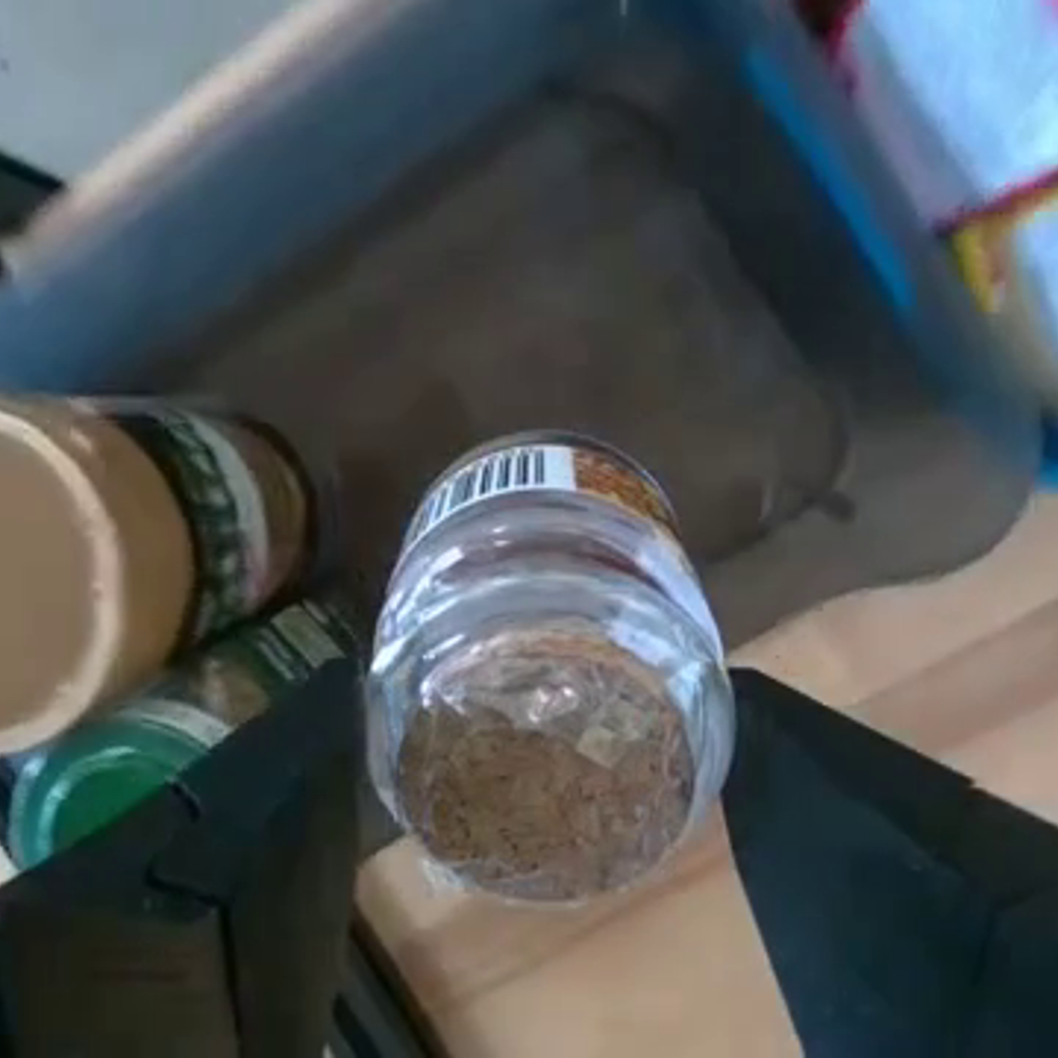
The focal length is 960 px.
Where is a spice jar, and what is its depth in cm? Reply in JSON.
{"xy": [556, 692], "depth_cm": 8.9}
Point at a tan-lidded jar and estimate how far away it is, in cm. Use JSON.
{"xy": [24, 574], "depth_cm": 15.5}
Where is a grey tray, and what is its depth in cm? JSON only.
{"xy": [595, 324], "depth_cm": 24.0}
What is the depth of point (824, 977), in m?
0.080
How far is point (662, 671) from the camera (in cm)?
8.9
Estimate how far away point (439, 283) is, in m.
0.245
